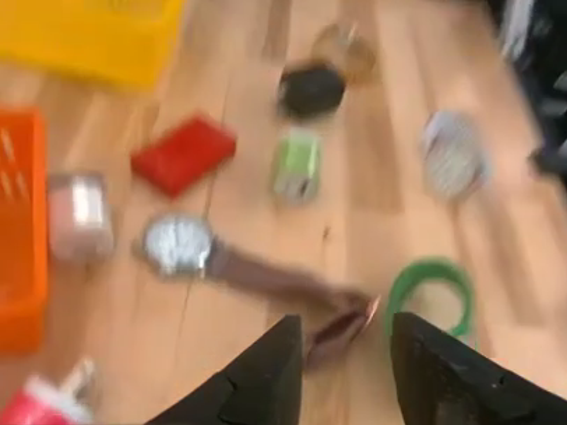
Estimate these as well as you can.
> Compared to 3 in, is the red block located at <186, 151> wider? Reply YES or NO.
NO.
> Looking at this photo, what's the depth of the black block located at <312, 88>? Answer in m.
0.324 m.
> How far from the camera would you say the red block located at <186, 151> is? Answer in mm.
282 mm.
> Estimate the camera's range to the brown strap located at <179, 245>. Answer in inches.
9.9 in.
